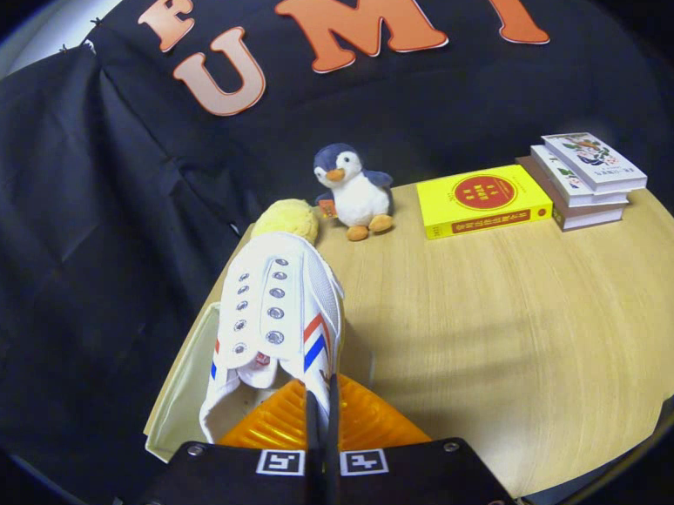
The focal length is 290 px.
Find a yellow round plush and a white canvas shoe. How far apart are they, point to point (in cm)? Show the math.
Yellow round plush: at (287, 217), depth ~ 60.5 cm
White canvas shoe: at (283, 292), depth ~ 16.1 cm
Gap in the image plane ~ 13.4 cm
Depth gap = 60.5 - 16.1 = 44.4 cm
Straight-line distance = sqrt(gap in the image plane**2 + depth gap**2) = sqrt(13.4**2 + 44.4**2) = 46.4 cm
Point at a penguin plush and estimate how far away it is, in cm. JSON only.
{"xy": [357, 186], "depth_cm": 56.4}
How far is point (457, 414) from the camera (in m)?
0.266
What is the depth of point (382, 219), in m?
0.570
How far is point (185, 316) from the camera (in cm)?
100.3
